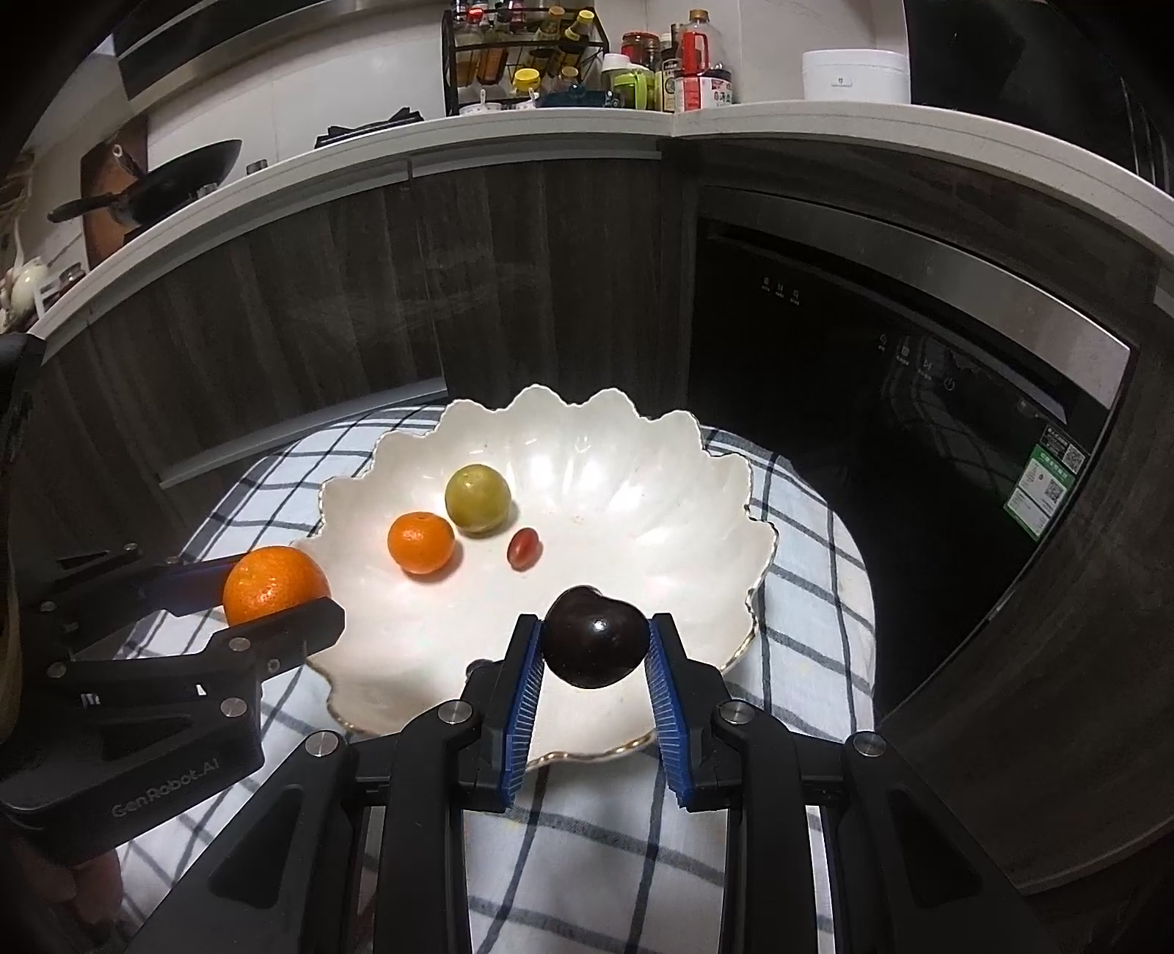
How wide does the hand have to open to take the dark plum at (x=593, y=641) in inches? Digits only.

1.1

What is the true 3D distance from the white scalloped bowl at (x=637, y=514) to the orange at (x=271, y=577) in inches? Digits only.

9.5

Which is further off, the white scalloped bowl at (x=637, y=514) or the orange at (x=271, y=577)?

white scalloped bowl

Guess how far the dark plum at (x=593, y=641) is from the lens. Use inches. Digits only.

4.2

